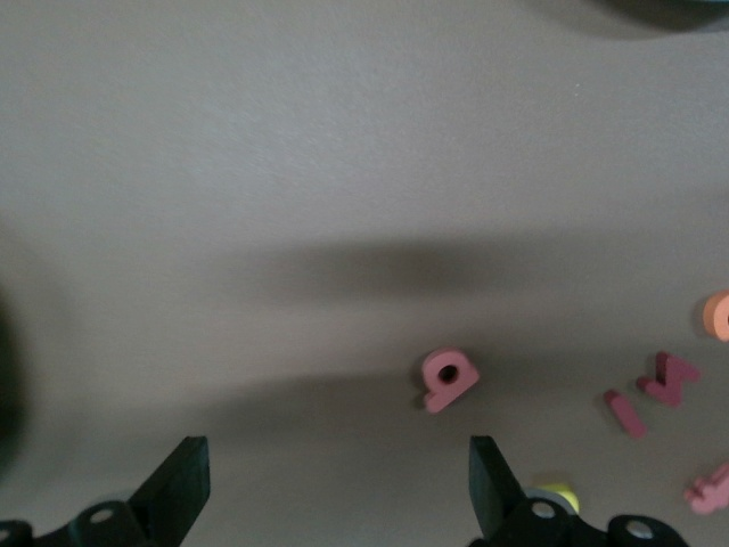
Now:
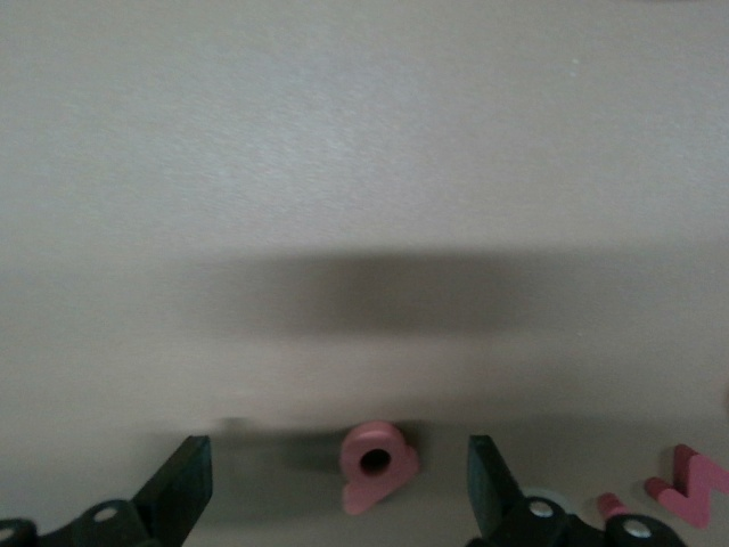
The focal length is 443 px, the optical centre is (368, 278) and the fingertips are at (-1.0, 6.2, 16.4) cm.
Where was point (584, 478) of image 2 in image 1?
[594, 381]
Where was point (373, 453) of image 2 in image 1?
[446, 368]
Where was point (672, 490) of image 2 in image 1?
[655, 382]
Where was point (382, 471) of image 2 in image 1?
[453, 380]
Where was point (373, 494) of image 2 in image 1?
[448, 396]
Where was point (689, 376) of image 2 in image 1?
[664, 303]
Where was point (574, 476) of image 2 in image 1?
[587, 381]
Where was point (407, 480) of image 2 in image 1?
[472, 385]
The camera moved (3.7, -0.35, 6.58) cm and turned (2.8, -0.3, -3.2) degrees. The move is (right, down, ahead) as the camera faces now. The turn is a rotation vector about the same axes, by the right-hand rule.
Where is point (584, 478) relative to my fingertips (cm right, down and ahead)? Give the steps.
Same point in image 1: (594, 381)
Lens distortion: small
Corrected for the turn = (594, 381) rotated by (-2.8, 0.3, 3.2) degrees = (593, 417)
Shift in y = 417 - 478 = -61 px
Pixels from centre = 417 - 278 = 139 px
Depth = (focal length × move down - pixels from centre × move ahead) / shift = (443 × (-0.35) - 139 × 6.58) / (-61) = (-155.05 - 914.62) / (-61) = -1069.67 / (-61) = 17.5 cm
Right of the camera ≈ 8.7 cm
Down from the camera ≈ 8.0 cm
Offset = (right, down, depth) - fingertips = (8.7, 8.0, 17.5) - (-1.0, 6.2, 16.4) = (9.7, 1.8, 1.1) cm
Would closing now pinch that exact spot? no
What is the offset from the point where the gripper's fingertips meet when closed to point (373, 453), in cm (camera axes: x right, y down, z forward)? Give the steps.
Same point in image 1: (446, 368)
Lens distortion: small
Corrected for the turn = (446, 368) rotated by (-2.8, 0.3, 3.2) degrees = (443, 395)
Shift in x = 443 - 373 = 70 px
Pixels from centre = 443 - 368 = 75 px
Depth = (focal length × move right - pixels from centre × move ahead) / shift = (443 × 3.7 - 75 × 6.58) / 70 = (1639.1 - 493.5) / 70 = 1145.6 / 70 = 16.4 cm
Right of the camera = (x - centre x) × depth / focal length = (373 - 368) × 16.4 / 443 = 0.2 cm
Down from the camera = (y - centre y) × depth / focal length = (453 - 278) × 16.4 / 443 = 6.5 cm
Offset = (right, down, depth) - fingertips = (0.2, 6.5, 16.4) - (-1.0, 6.2, 16.4) = (1.2, 0.3, 0.0) cm
Would closing now pinch that exact spot? yes
